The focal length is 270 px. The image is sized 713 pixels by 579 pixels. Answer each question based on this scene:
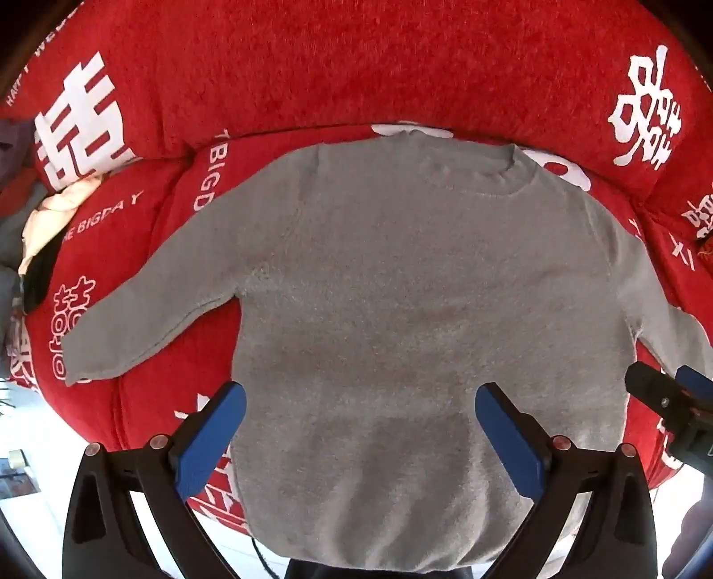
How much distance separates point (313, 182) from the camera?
0.259 metres

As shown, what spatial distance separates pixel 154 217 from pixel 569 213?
1.810 ft

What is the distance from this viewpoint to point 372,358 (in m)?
0.202

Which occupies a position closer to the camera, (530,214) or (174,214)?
(530,214)

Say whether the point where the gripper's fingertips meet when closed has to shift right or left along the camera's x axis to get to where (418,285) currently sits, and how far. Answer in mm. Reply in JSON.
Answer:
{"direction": "right", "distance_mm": 49}

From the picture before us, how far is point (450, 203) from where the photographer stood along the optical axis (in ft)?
0.802

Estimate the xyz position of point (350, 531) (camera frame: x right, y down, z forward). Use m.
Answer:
(-0.006, 0.183, 0.164)

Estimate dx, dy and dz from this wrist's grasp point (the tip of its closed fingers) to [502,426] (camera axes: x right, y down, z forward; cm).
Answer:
(5.2, 0.9, -4.9)

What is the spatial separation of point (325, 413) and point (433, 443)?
0.276 ft

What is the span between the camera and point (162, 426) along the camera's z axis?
0.207 meters

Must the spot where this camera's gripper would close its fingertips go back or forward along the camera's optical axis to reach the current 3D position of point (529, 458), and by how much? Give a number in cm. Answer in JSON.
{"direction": "back", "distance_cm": 7.0}

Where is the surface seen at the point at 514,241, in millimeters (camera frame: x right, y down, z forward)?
(150, -59, 228)

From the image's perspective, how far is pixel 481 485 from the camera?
162mm

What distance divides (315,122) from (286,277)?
0.198 m

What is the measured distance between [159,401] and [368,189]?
0.996ft

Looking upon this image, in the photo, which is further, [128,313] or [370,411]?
[128,313]

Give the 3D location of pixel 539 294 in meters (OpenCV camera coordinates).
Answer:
(0.164, -0.007, 0.210)

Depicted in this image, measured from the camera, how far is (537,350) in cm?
19.4

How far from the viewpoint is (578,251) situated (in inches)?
8.71

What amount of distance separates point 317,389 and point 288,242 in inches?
5.05

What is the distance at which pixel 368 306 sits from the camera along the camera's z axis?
8.45 inches

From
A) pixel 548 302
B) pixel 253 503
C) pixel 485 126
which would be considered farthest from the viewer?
pixel 485 126

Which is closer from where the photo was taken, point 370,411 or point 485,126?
point 370,411

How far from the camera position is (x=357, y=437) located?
0.607 ft

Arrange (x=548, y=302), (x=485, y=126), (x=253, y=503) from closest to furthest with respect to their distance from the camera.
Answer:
1. (x=253, y=503)
2. (x=548, y=302)
3. (x=485, y=126)

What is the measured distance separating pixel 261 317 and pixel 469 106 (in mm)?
298

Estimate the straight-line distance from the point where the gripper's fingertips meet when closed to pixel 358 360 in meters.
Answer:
0.072
